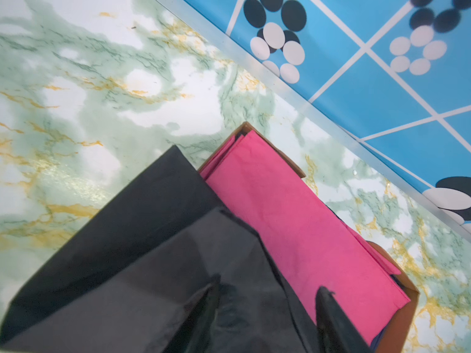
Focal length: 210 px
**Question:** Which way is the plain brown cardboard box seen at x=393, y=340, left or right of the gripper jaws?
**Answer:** Right

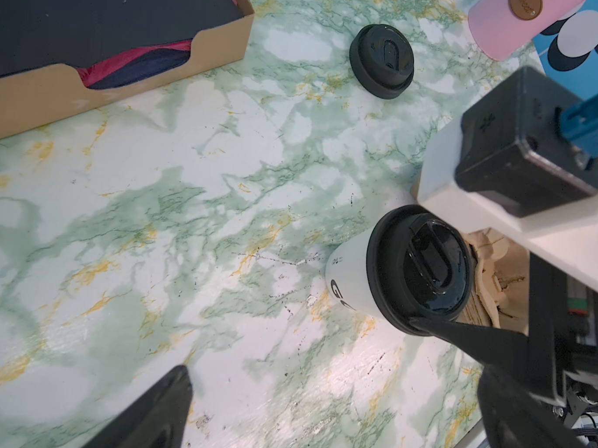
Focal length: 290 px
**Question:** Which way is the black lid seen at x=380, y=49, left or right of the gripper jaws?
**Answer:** Right

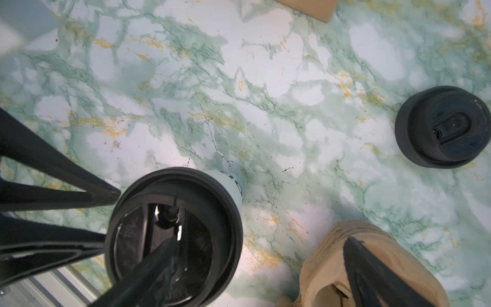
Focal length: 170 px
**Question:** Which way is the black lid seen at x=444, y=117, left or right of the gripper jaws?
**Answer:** Right

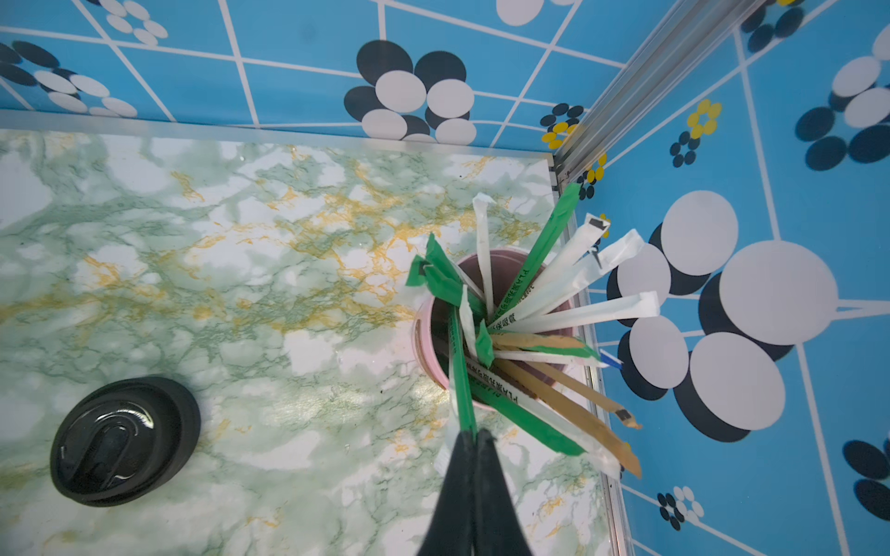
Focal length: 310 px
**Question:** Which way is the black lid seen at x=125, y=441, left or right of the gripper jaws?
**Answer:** Left

